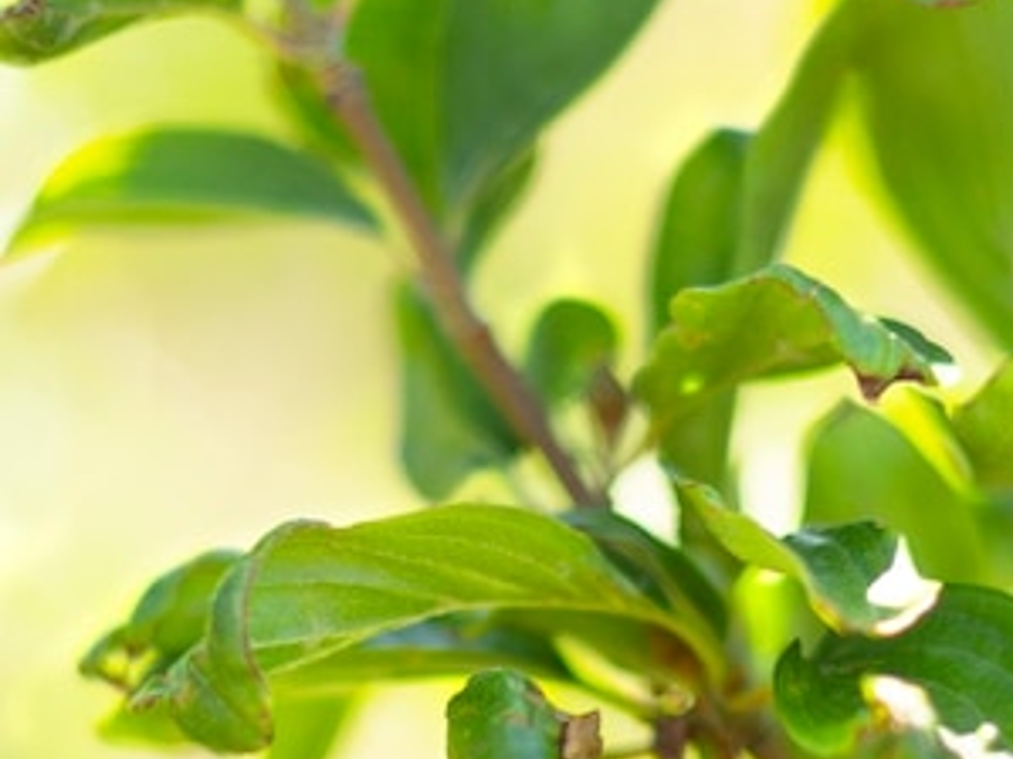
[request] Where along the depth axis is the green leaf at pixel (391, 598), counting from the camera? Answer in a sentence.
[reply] By my estimate, the green leaf at pixel (391, 598) is 31.4 cm from the camera.
